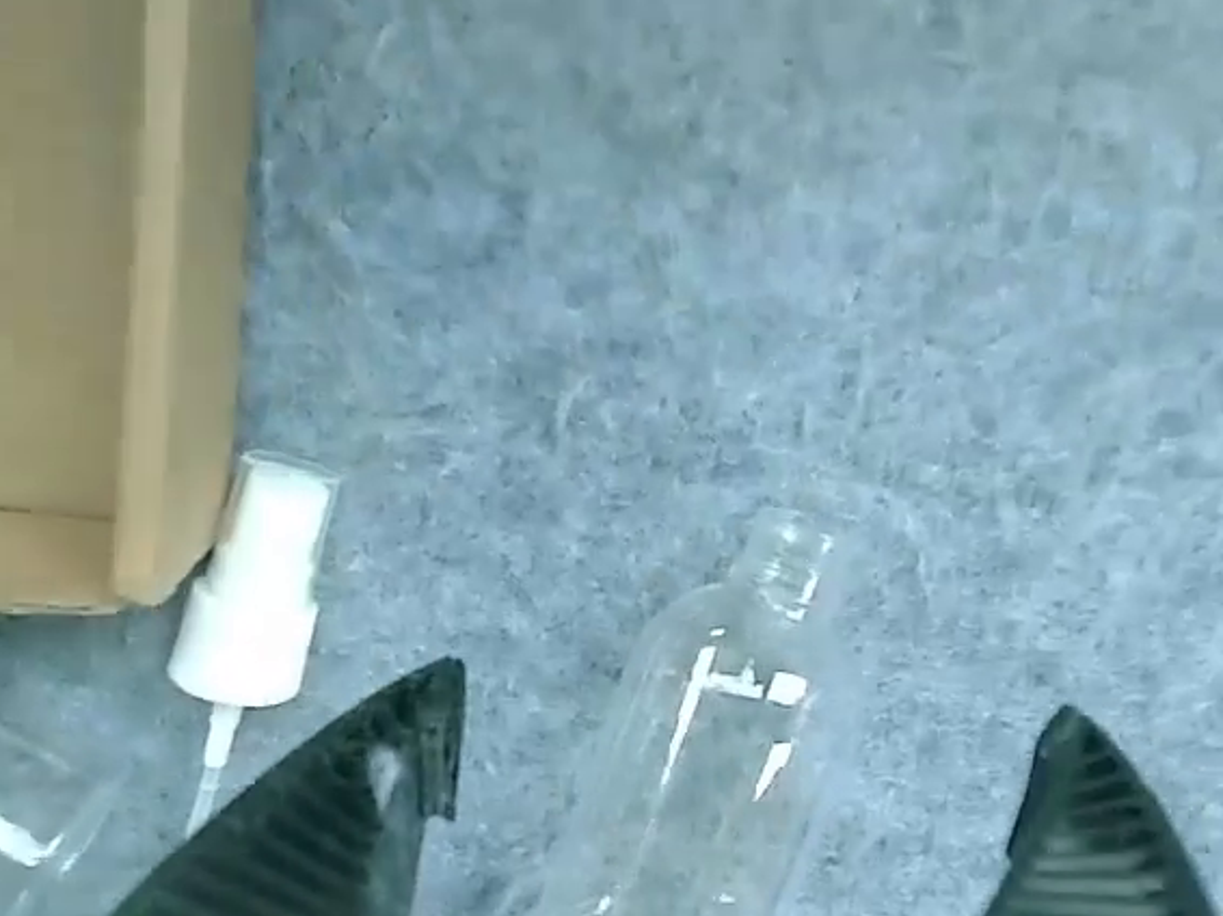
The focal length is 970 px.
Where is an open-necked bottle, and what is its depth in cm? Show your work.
Pixel: (705, 787)
Edges: (583, 746), (808, 825)
Size in pixels = √((808 - 583)² + (825 - 746)²) = 238 px
Real size ≈ 4.8 cm
Depth = focal length × real size / size in pixels = 970 × 4.8 / 238 = 19.6 cm
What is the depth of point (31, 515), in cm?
17.3
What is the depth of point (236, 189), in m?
0.158
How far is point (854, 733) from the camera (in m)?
0.190
